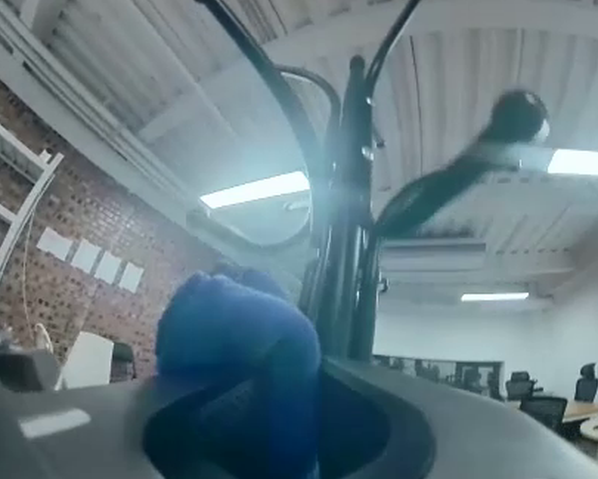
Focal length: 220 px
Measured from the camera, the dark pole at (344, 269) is 0.13 m away.
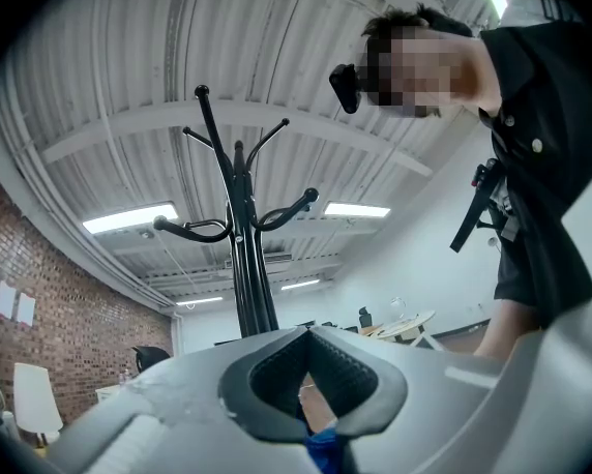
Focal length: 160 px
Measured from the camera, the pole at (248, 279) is 0.20 m away.
